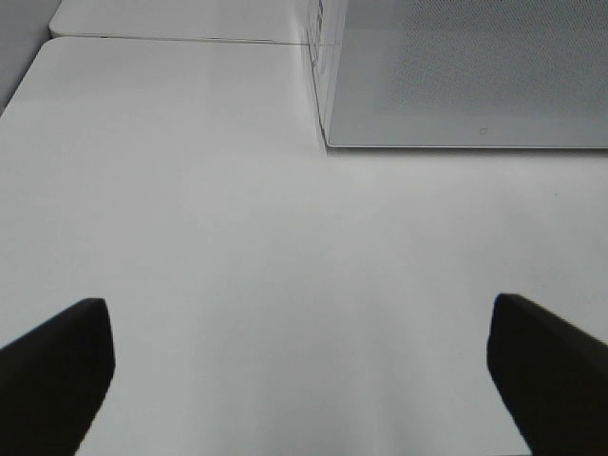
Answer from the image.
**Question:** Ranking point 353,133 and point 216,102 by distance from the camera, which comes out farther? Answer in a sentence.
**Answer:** It would be point 216,102.

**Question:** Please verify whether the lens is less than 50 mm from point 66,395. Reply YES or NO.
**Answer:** NO

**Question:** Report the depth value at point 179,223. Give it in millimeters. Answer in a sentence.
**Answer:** Its depth is about 436 mm.

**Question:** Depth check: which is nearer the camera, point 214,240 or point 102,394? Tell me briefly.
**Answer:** Looks like point 102,394.

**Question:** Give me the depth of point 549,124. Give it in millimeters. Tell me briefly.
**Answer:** 485 mm.

